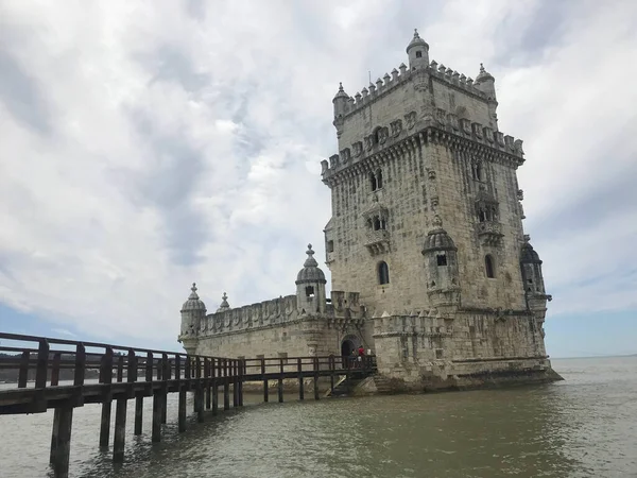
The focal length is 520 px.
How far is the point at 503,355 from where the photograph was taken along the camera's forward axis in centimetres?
3353

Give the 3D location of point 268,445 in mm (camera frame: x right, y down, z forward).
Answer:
(-1451, 5940, 14883)

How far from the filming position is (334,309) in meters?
34.6

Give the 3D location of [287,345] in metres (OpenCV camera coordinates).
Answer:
(-2.16, 7.37, 35.72)

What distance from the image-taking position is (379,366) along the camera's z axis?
29062 millimetres

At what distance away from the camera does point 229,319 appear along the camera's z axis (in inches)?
1668

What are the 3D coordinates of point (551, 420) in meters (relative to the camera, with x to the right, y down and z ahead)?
(7.86, 6.11, 17.45)

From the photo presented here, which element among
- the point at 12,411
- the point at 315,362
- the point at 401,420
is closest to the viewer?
the point at 12,411

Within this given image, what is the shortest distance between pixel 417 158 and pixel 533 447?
2337cm

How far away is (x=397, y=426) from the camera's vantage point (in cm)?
1691

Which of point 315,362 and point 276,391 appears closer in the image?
point 315,362

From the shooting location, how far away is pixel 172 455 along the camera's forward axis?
46.9ft

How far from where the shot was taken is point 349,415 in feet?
65.7

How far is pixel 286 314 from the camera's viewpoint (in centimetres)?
3588

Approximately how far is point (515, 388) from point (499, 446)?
19.4 metres

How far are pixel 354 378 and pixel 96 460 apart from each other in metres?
17.9

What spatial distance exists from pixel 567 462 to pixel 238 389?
1890cm

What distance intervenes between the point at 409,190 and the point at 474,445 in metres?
22.5

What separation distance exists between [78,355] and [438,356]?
22.2 metres

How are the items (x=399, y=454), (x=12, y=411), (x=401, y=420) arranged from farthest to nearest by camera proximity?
(x=401, y=420)
(x=399, y=454)
(x=12, y=411)

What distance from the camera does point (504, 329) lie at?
34.0 meters

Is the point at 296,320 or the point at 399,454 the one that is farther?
the point at 296,320

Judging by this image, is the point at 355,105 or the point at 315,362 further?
the point at 355,105
